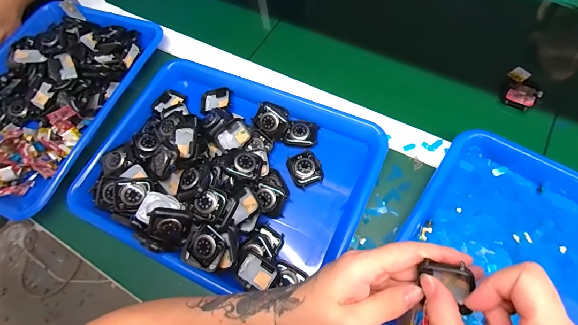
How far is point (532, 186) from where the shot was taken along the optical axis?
35.5cm

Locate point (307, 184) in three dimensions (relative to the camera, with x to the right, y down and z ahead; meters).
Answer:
(0.022, 0.027, 0.383)

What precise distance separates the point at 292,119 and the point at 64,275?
1092mm

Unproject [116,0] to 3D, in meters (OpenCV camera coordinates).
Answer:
(-0.334, -0.314, 0.617)

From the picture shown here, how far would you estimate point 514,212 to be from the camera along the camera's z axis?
34.9 centimetres

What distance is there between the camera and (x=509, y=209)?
351mm

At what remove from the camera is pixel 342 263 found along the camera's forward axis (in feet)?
0.77

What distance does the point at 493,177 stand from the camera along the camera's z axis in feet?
1.20

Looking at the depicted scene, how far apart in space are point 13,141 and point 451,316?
0.54 metres

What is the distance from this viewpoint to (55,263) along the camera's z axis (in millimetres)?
1119

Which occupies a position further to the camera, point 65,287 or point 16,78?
point 65,287

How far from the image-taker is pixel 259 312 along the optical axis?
256 millimetres

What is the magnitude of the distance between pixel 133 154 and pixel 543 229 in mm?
472

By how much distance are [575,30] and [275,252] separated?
1002 mm

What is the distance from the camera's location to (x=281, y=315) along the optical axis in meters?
0.25

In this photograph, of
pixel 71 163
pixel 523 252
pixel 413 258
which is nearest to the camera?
pixel 413 258

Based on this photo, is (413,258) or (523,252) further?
(523,252)

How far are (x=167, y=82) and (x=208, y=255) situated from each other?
0.26 m

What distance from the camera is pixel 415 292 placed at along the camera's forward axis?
9.36 inches

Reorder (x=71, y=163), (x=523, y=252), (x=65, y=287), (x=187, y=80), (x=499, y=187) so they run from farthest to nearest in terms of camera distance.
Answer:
(x=65, y=287), (x=187, y=80), (x=71, y=163), (x=499, y=187), (x=523, y=252)

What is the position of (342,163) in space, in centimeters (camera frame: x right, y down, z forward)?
(6.7, 0.2, 39.5)

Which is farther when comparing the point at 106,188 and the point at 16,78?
the point at 16,78

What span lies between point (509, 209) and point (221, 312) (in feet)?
1.05
